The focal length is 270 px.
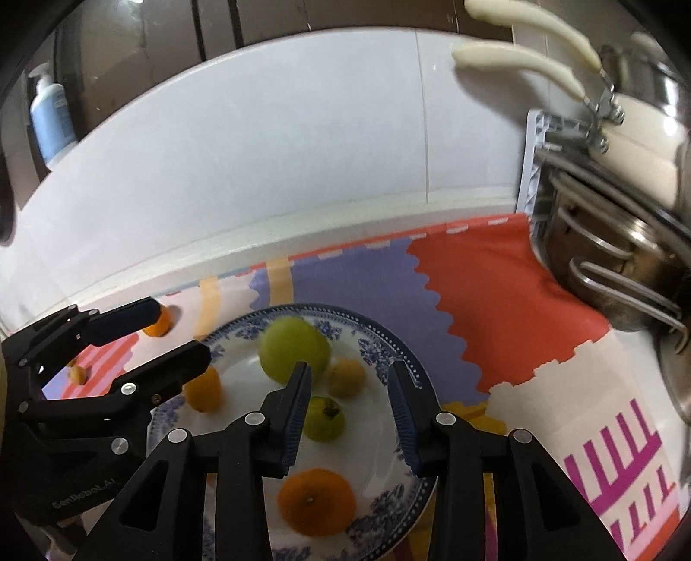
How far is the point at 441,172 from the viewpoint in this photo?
0.259 m

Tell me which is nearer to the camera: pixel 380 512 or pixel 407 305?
pixel 380 512

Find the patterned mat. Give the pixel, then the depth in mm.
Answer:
(497, 302), 219 mm

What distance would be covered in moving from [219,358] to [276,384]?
0.060 meters

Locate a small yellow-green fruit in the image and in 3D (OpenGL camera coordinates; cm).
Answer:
(324, 419), at (-1.4, -7.1, -14.4)

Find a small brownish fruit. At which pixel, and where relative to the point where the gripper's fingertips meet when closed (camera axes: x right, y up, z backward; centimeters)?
(348, 378), offset (-0.2, -1.8, -4.3)

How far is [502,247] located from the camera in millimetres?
266

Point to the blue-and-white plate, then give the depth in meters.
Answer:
(389, 345), 0.190 meters

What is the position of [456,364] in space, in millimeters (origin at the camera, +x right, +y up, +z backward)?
(81, -51, -185)

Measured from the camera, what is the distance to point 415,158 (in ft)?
0.804

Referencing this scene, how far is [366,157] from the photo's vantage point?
239 millimetres

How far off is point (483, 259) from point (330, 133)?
0.203 meters

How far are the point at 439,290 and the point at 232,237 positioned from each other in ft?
0.734

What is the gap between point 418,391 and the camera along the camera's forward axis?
0.093m

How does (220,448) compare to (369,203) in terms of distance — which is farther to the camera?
(369,203)

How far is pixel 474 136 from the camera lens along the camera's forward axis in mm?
230

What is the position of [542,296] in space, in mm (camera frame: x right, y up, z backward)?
(187, 1, -209)

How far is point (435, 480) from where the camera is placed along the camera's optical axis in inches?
4.60

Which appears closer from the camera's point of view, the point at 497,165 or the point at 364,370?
the point at 364,370

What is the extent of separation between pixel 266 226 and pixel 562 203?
0.304m

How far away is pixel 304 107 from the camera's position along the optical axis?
0.195 metres

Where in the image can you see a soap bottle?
(50, 121)

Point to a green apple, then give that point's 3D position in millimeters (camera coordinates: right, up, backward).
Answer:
[294,348], at (-34, -32, -161)
